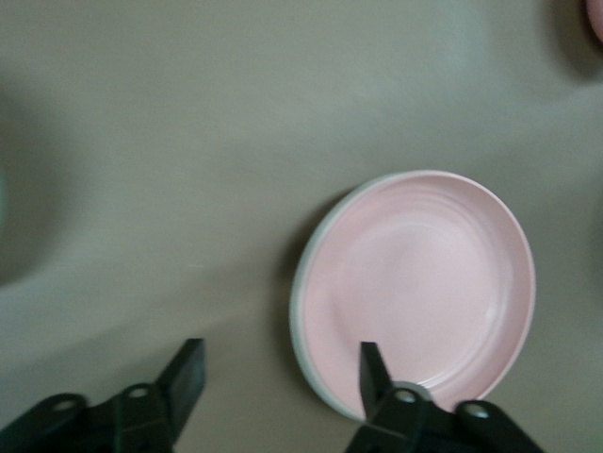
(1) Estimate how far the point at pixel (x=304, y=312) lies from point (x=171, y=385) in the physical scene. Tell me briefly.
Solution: About 0.139 meters apart.
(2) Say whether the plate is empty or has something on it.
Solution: Empty
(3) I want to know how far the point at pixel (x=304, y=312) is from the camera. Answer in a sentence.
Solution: I'd estimate 0.252 meters.
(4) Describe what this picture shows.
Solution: A robot gripper's two black fingers are over a greyish surface with a round pink plate with a pale rim on it, and bits of other objects show at the edges.
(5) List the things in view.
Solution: A pink plate with a pale edge, two black gripper fingers, a greyish surface, part of a pink object at the top right and a sliver of something pale green at the left edge.
